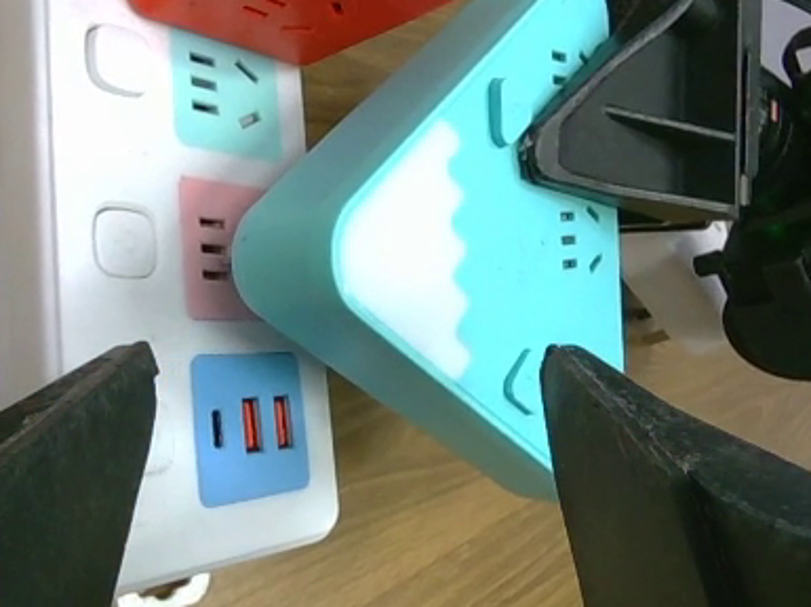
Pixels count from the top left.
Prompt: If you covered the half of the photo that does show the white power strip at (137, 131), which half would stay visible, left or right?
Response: Right.

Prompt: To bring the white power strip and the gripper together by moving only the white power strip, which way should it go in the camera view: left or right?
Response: Right.

